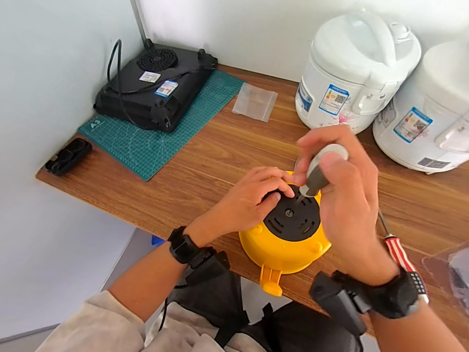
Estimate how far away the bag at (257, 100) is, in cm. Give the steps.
Edge pixels: (237, 96), (273, 108)
Actual size ≈ 11.5 cm
Apparent size = √((273 - 237)² + (108 - 96)²) = 38 px
Focal length ≈ 200 px
Distance from the camera = focal length × actual size / apparent size = 200 × 11.5 / 38 = 60.5 cm
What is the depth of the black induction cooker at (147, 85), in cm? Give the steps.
Edge pixels: (111, 52), (204, 84)
Actual size ≈ 30.7 cm
Apparent size = √((204 - 111)² + (84 - 52)²) = 98 px
Distance from the camera = focal length × actual size / apparent size = 200 × 30.7 / 98 = 62.7 cm
